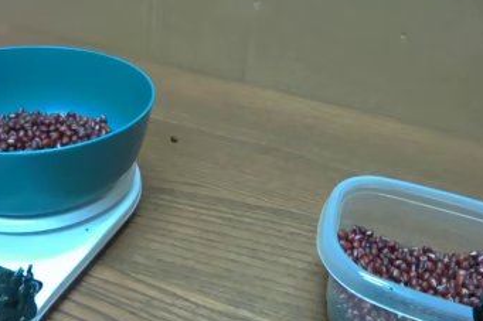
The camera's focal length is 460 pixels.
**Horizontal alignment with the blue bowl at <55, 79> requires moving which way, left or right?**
left

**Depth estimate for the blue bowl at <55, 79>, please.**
39.3cm

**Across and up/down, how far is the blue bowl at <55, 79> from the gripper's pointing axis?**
17.8cm to the left, 5.6cm down

